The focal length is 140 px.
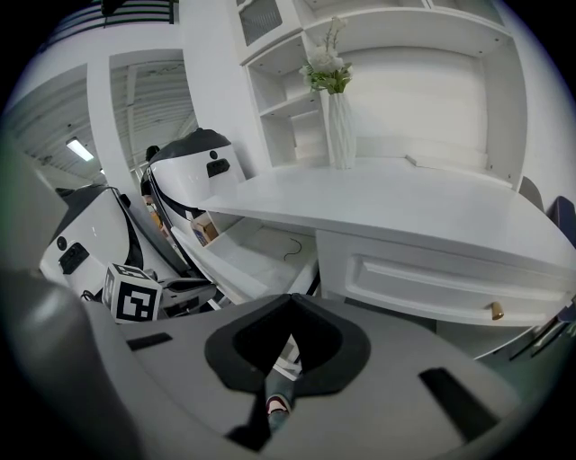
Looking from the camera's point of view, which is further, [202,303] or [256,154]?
[256,154]

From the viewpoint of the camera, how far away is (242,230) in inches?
19.37

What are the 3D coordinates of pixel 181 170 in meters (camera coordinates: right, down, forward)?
(-0.560, -0.302, 0.542)

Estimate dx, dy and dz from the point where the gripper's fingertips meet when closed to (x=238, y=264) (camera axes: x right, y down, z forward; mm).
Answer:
(-161, 56, 298)

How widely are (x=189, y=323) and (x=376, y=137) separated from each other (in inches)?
30.10

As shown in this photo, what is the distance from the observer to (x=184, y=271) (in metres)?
1.089

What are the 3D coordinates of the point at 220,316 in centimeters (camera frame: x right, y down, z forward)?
(-4.3, 5.2, 6.8)

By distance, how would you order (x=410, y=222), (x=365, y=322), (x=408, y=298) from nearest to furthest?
1. (x=365, y=322)
2. (x=410, y=222)
3. (x=408, y=298)

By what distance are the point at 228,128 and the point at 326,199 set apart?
1172 millimetres

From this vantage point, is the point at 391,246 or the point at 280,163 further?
the point at 280,163

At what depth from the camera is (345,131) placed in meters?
0.298

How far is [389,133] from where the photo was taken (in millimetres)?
442

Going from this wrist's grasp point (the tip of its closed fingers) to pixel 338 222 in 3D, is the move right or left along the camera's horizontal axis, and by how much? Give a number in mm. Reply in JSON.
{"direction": "right", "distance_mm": 60}

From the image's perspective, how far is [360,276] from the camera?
182mm

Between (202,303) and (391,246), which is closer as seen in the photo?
(391,246)

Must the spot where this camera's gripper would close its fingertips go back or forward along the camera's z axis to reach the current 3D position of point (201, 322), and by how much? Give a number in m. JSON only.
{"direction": "back", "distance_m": 0.048}

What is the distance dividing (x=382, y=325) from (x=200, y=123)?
1771 mm

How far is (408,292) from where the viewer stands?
0.486ft

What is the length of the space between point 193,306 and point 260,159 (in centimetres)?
95.6

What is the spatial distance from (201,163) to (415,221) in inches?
33.83

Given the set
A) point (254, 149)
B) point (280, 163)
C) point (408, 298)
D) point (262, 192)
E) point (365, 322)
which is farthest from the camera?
point (254, 149)

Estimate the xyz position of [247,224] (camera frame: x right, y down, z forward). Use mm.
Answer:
(-171, -22, 507)

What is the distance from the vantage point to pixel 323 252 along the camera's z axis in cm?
18.9

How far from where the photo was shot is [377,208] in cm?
15.5

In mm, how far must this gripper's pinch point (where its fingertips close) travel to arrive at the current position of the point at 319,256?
104

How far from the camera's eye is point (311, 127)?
598mm

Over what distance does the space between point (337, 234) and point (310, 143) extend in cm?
68.0
